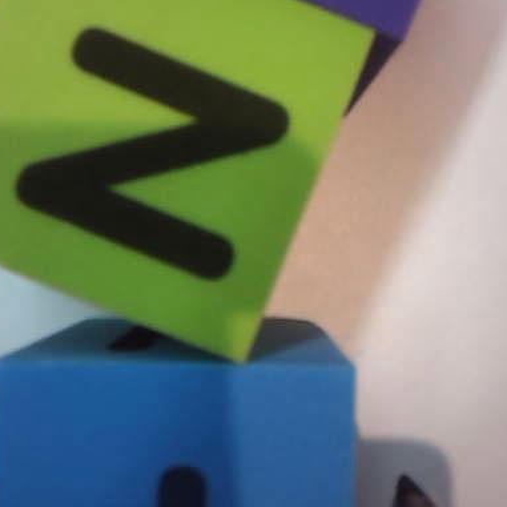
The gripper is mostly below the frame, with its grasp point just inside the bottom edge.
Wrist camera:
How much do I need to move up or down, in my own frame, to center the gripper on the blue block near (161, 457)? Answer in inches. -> up by 0.7
